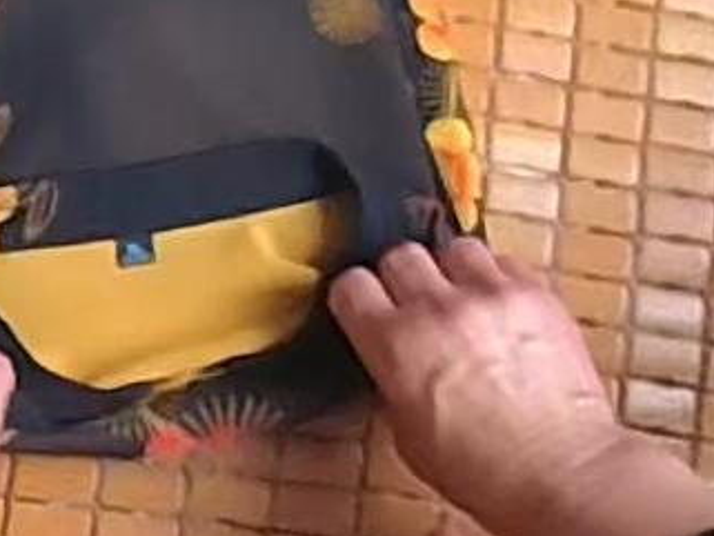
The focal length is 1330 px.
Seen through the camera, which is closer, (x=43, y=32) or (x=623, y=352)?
(x=43, y=32)

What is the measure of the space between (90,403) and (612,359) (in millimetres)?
224

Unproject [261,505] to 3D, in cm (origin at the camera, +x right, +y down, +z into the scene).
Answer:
(-3.9, 9.6, 53.6)

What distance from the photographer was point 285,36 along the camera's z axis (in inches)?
21.12

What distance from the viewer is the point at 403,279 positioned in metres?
0.491

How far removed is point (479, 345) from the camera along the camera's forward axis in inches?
18.04

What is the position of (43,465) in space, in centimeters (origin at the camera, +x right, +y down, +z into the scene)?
(-12.4, 7.8, 51.9)

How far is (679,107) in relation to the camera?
59.7cm

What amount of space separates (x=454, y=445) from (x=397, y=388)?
0.097ft

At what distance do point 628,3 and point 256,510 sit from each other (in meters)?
0.276

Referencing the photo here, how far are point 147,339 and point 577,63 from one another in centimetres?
22.7

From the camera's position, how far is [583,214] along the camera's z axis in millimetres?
583

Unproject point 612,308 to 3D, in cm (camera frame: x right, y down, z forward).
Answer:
(10.8, 1.7, 57.6)

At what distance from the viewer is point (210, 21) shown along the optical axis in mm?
531

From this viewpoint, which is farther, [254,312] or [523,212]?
[523,212]

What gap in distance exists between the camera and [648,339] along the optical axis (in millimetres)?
577

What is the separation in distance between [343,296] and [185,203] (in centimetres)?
7.8

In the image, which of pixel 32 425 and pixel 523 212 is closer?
pixel 32 425

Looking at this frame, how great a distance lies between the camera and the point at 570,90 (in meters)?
0.588

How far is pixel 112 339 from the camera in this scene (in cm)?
50.3

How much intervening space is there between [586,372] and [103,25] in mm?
230
